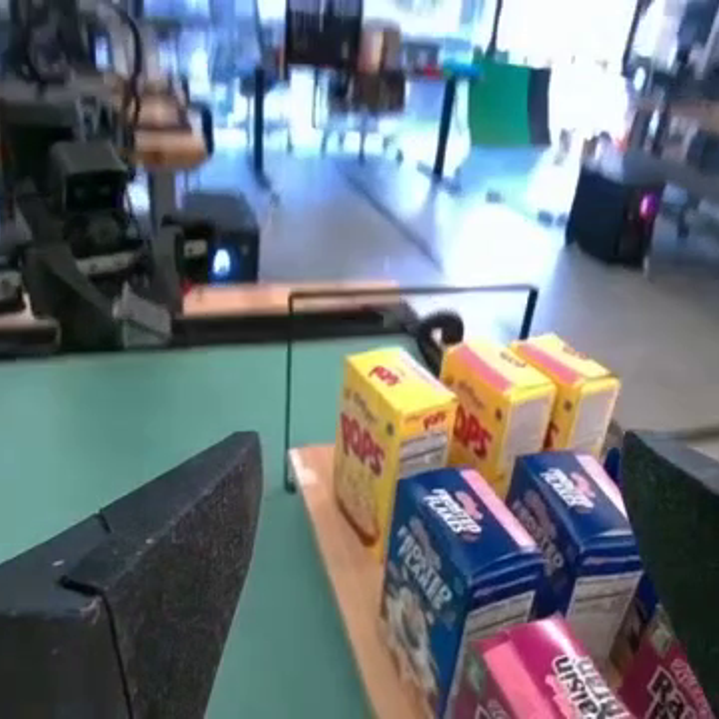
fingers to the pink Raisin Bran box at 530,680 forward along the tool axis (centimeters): 9.4
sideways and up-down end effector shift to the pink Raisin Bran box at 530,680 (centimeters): right by 4.1; down by 14.7
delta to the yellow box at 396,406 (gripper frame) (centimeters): left by 1.1; down by 11.0; forward by 26.6
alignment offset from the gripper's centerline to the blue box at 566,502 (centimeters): right by 7.8; down by 13.3
